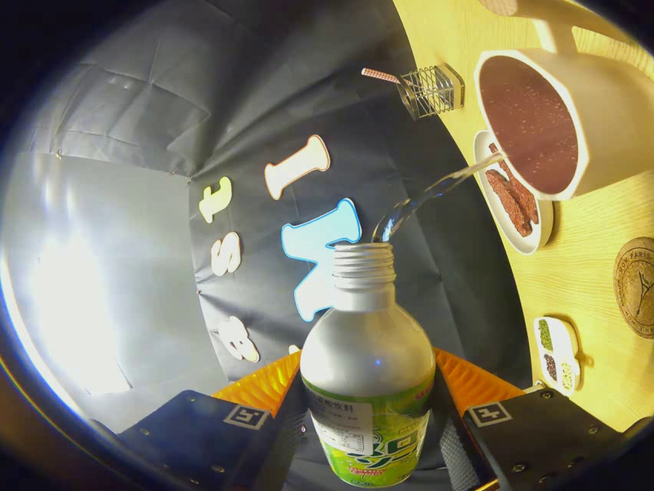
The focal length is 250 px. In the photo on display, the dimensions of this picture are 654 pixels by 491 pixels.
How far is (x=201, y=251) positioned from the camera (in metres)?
1.196

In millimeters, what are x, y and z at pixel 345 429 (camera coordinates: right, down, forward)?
(4, 96, 86)

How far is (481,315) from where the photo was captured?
49.7 centimetres

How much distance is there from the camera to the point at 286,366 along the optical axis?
114mm

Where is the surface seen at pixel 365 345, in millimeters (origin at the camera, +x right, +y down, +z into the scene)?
(14, 44, 89)

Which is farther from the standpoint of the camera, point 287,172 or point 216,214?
point 216,214

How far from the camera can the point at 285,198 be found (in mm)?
882

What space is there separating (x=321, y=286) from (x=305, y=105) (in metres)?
0.807

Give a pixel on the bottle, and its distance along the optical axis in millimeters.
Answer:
[367,377], 82 millimeters

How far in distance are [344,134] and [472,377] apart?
0.853m

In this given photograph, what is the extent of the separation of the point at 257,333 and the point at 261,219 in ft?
1.637

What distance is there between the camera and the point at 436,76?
0.303 metres

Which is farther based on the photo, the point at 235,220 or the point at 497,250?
the point at 235,220

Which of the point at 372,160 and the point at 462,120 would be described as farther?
the point at 372,160

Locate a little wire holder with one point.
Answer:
[433,90]

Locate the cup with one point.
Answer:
[585, 131]

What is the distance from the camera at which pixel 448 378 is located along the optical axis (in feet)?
0.288

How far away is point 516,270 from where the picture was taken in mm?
331

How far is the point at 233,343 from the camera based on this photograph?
100.0cm

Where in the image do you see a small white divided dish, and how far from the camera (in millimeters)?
[556, 353], 185 millimeters

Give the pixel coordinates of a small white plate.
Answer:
(542, 233)

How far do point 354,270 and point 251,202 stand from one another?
0.969 meters

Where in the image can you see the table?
(608,270)
